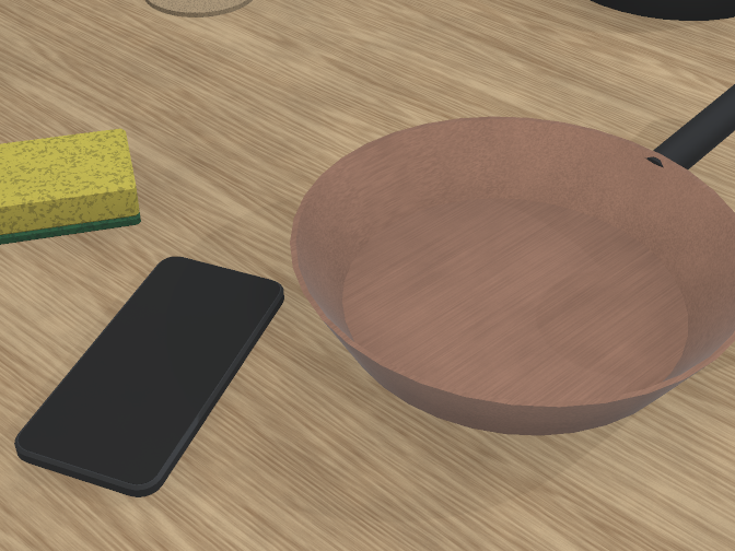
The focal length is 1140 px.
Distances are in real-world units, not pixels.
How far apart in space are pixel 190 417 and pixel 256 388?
4.1 cm

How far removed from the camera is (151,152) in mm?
732

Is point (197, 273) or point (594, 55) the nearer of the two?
point (197, 273)

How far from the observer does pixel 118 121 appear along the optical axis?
29.91 inches

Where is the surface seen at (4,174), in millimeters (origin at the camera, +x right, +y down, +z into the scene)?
(-211, -59, 661)

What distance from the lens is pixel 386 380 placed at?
1.796 feet

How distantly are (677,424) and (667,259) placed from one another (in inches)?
4.74

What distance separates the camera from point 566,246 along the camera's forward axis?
2.150ft

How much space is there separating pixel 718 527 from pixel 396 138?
28.7 cm

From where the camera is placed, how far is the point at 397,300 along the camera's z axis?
24.31 inches

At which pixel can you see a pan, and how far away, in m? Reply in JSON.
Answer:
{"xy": [537, 260], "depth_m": 0.645}

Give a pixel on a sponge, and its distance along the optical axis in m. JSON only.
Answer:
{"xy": [45, 188], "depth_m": 0.651}

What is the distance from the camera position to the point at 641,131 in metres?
0.758

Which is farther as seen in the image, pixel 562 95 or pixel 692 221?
pixel 562 95

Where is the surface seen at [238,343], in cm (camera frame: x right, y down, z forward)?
(-6.6, 3.5, 58.3)

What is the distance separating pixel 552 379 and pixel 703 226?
13.2 centimetres

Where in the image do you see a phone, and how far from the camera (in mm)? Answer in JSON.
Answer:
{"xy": [151, 377], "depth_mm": 564}

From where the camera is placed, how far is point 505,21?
87.6cm

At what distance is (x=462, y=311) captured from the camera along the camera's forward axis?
611mm
